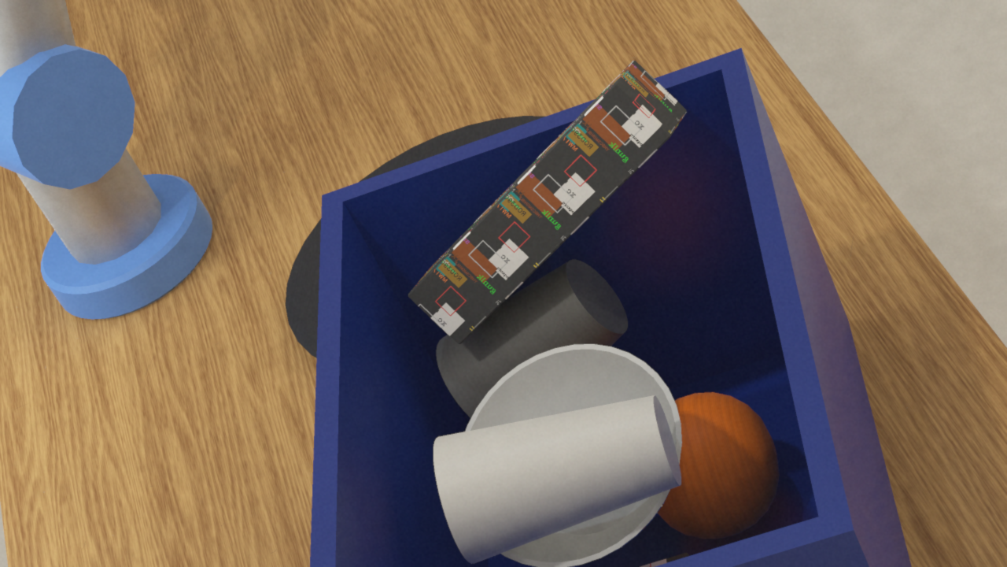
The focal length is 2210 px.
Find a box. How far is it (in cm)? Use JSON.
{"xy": [548, 201], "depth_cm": 121.5}
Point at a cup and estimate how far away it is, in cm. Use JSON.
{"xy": [532, 330], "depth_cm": 126.5}
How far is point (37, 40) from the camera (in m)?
1.585
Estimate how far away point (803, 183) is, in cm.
149.6
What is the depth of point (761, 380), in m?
1.367
